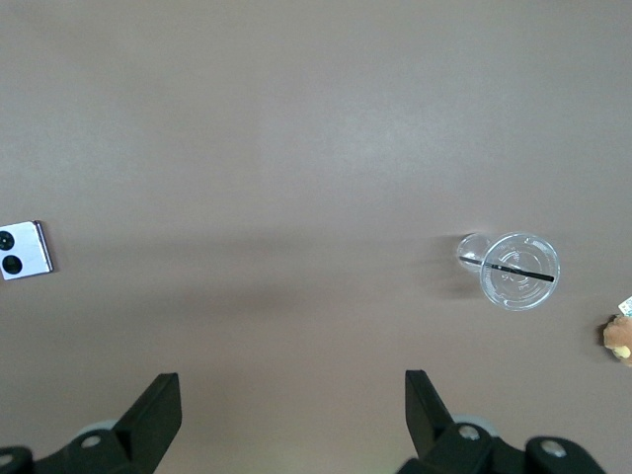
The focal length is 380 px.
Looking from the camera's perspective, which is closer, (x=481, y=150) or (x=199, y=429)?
(x=481, y=150)

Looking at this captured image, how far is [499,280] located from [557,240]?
202 mm

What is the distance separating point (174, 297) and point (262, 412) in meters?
0.247

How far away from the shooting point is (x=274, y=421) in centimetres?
65.7

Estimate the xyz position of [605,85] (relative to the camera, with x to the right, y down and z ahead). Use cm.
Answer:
(42.6, -22.7, 56.2)

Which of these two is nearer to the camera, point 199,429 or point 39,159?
point 39,159

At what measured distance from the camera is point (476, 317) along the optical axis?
62.0 cm

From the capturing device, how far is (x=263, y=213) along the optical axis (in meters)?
0.604

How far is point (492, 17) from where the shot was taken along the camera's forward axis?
21.75 inches

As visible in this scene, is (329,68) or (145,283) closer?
(329,68)

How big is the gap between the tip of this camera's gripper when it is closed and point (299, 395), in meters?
0.528

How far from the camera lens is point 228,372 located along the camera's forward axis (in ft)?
2.119

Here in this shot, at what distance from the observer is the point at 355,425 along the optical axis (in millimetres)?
654

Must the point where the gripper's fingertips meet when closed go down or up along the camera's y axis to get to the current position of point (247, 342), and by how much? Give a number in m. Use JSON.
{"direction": "down", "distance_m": 0.113}

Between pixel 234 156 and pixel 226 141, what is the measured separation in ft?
0.083

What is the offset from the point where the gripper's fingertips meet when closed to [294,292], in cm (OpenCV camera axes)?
(-2.8, 2.8, 45.8)

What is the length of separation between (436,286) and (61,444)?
71.1cm

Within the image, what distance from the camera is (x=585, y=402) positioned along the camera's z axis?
0.638m

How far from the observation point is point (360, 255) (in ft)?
2.001

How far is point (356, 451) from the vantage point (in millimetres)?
662

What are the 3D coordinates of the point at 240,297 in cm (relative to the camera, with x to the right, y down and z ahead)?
(-12.8, 9.7, 62.5)

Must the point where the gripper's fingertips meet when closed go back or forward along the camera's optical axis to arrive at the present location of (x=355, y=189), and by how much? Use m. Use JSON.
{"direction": "forward", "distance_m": 0.431}

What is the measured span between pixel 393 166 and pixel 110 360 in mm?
573

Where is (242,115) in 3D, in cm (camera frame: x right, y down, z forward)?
(-11.6, -18.9, 58.2)

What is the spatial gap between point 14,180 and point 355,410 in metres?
0.673
